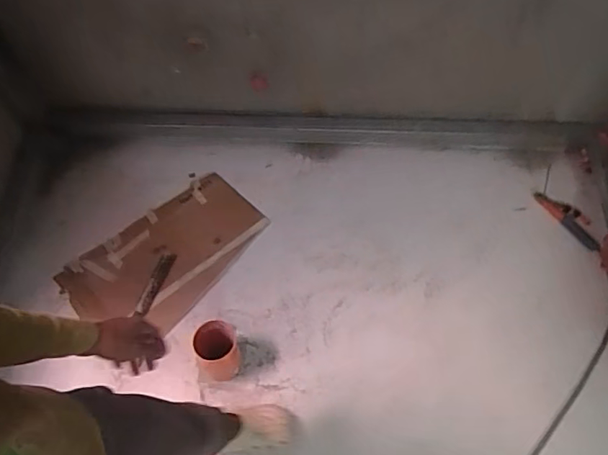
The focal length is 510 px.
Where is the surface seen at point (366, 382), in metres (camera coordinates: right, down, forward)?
(0.172, 0.429, 1.410)

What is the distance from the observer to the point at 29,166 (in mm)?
1715

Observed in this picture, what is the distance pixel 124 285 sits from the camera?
1567 millimetres

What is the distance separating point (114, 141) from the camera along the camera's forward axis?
5.702 feet

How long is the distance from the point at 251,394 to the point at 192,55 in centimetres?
94.9

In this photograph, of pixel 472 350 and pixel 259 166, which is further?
pixel 259 166

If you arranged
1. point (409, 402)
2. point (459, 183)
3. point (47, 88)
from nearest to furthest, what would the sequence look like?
point (409, 402) < point (47, 88) < point (459, 183)

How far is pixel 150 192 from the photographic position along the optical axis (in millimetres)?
1815

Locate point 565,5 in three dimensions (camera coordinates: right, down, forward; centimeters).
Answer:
(70.1, -59.7, 136.9)

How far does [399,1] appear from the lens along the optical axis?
1410 mm

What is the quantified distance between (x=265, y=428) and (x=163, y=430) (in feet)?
1.720

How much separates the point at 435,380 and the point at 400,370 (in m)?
0.096

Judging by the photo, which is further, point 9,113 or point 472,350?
point 9,113

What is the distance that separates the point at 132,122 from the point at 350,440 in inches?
46.35

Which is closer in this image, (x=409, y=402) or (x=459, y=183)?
(x=409, y=402)

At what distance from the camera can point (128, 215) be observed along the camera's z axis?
1.844 meters

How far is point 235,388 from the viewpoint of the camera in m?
1.417

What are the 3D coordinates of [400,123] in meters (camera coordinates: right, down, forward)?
(0.314, -0.339, 1.662)

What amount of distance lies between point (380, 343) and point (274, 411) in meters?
0.353

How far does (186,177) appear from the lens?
1779mm

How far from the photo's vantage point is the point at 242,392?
1412 mm

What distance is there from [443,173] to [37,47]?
4.257 feet

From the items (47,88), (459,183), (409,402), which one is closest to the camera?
(409,402)
